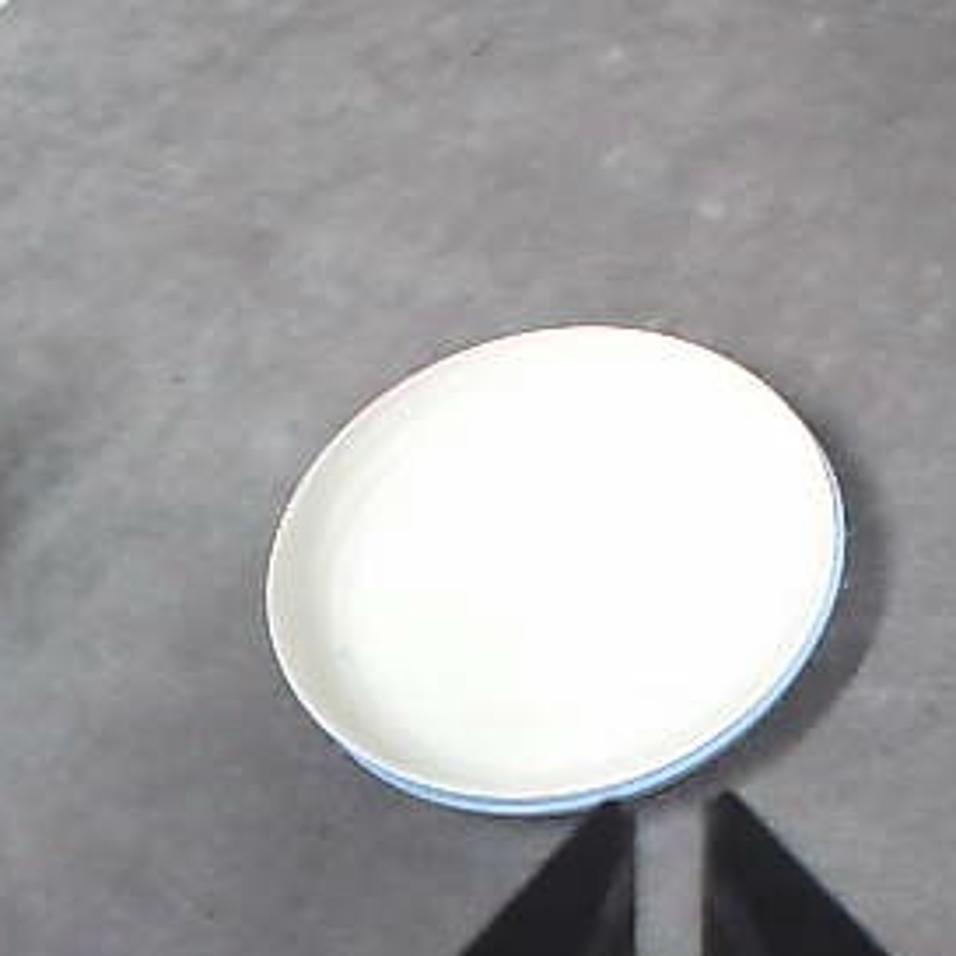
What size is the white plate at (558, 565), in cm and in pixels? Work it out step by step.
Actual size: about 19.9 cm
Edges: (360, 763), (746, 377)
Apparent size = sqrt((746 - 360)^2 + (763 - 377)^2) = 546 px
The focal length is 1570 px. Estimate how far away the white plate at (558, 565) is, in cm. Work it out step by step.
Distance from the camera = focal length * actual size / apparent size = 1570 * 19.9 / 546 = 57.2 cm
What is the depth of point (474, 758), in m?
0.52
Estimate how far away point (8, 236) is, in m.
0.79
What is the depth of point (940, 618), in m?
0.53
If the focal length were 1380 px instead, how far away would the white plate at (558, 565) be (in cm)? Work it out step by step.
Distance from the camera = focal length * actual size / apparent size = 1380 * 19.9 / 546 = 50.3 cm
